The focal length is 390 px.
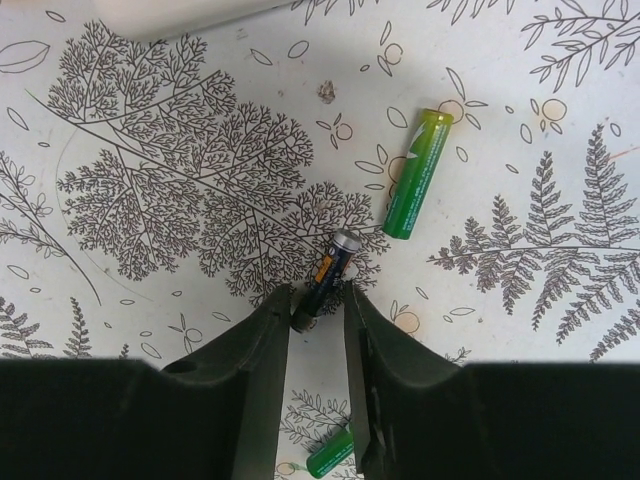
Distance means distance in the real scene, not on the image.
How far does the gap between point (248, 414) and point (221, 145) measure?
9.6cm

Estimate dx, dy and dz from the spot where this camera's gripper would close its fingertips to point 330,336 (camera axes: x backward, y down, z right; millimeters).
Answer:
(-9, 18, 5)

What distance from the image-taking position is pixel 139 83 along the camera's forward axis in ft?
0.422

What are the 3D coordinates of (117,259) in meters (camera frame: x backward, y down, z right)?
(-0.150, 0.006, -0.078)

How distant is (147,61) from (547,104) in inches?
5.15

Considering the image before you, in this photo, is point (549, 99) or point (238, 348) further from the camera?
point (549, 99)

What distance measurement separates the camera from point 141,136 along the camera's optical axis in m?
0.134

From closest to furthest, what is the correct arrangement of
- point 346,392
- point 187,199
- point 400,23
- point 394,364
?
1. point 394,364
2. point 400,23
3. point 187,199
4. point 346,392

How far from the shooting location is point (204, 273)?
151 millimetres

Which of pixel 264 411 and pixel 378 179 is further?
pixel 378 179

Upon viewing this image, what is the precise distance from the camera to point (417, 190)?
12.7cm

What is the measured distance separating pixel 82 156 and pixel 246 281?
73mm

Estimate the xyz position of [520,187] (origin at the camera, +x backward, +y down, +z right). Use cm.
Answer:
(-13.6, -2.0, 7.0)

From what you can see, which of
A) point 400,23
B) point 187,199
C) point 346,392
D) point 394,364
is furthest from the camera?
point 346,392

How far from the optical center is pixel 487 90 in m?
0.126

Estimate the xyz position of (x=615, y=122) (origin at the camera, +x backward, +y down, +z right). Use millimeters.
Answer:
(-128, -40, 97)

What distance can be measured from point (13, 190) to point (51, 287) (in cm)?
3.9

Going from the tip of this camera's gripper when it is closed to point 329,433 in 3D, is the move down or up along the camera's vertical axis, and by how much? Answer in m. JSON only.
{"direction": "down", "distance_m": 0.065}

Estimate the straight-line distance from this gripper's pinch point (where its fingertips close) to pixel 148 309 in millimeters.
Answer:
68

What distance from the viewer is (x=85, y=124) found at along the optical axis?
0.134 metres

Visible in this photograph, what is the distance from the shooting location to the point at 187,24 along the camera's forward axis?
0.370ft

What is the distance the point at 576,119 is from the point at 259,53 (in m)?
0.106

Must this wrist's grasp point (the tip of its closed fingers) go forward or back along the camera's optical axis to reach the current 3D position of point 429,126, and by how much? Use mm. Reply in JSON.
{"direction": "back", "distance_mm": 28}

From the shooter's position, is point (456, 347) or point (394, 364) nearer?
point (394, 364)

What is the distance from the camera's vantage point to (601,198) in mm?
136

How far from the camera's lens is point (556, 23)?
0.390 ft
